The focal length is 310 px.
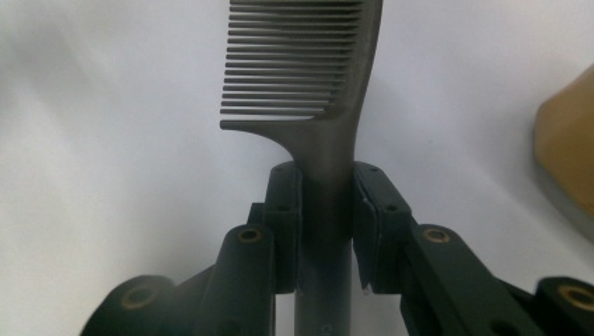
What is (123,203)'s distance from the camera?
0.178m

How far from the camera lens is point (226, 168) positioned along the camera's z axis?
0.171 meters

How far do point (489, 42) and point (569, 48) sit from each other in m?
0.035

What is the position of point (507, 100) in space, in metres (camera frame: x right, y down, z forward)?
(0.105, -0.034, 0.151)

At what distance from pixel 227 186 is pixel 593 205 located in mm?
164

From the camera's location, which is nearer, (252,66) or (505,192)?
(252,66)

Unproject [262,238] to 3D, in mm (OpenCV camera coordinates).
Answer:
(-8, 16, 69)

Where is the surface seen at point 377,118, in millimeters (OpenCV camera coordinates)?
(43, -26, 162)

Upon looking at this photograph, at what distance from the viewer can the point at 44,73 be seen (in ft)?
0.715

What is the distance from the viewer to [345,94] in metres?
0.082

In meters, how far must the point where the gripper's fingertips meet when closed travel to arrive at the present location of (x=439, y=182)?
0.070

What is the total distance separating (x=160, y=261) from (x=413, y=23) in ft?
0.636

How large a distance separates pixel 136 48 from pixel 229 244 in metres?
0.198

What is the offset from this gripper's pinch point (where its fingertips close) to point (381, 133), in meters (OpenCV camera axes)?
(0.036, -0.024, 0.047)

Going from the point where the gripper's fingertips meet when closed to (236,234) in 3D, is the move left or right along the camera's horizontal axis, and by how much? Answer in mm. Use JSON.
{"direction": "left", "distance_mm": 23}

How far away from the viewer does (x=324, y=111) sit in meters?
0.083

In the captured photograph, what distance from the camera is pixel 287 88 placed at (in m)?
0.085

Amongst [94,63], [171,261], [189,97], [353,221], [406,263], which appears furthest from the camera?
[94,63]

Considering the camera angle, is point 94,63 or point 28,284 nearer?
point 28,284

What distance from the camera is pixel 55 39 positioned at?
22.5cm

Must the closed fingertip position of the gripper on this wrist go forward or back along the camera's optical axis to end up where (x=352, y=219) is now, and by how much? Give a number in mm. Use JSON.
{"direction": "back", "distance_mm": 22}

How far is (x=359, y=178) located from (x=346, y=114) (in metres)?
0.020

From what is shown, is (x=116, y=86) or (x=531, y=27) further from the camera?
(x=116, y=86)

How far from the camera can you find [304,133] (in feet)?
0.271

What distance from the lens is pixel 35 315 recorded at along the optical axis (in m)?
0.171

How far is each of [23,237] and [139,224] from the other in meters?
0.080

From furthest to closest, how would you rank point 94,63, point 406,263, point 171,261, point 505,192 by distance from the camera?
point 94,63, point 171,261, point 505,192, point 406,263
